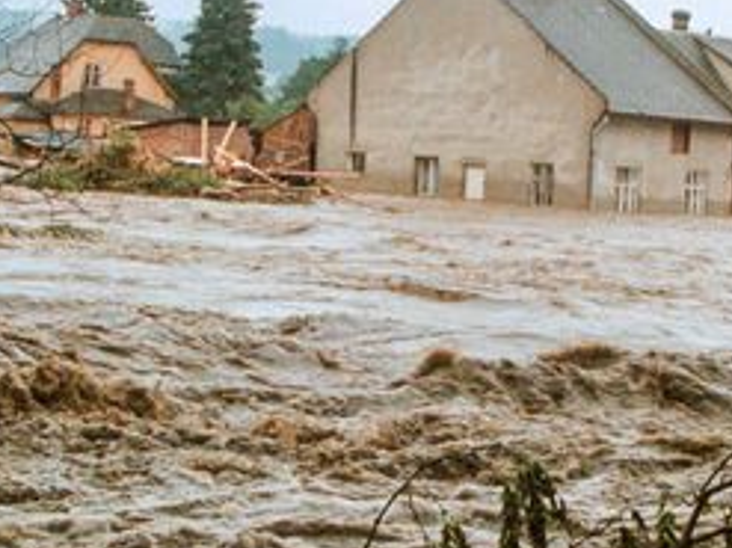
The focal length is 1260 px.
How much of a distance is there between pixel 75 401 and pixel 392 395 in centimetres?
169

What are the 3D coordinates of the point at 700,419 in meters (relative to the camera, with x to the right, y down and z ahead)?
(1.81, 0.78, 6.74)

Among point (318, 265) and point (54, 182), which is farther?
point (318, 265)

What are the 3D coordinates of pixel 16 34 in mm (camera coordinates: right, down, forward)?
(-892, -622, 3325)

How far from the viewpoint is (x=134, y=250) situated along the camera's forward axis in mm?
15081

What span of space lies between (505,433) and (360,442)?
75cm

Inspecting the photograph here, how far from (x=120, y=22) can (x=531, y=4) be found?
3420 cm

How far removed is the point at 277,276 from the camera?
13.1 metres

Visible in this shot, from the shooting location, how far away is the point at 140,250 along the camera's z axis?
15.2 m

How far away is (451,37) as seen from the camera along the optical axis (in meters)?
38.1

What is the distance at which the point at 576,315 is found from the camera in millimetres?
11010

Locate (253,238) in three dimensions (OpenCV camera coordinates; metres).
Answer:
(-1.58, -0.53, 18.43)

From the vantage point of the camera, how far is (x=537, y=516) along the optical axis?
3562mm

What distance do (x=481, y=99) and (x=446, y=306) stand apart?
27.0 m

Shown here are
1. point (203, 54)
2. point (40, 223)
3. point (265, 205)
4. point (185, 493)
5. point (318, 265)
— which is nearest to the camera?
point (185, 493)

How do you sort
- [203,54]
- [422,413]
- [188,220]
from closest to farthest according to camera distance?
[422,413]
[188,220]
[203,54]

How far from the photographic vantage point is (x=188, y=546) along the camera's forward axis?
427 centimetres

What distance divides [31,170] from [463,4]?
3566 cm

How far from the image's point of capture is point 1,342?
7.51 meters

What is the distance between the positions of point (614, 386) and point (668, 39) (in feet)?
127

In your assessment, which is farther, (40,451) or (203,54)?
(203,54)

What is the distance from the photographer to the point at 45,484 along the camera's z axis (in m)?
5.01

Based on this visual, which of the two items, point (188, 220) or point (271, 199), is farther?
point (271, 199)
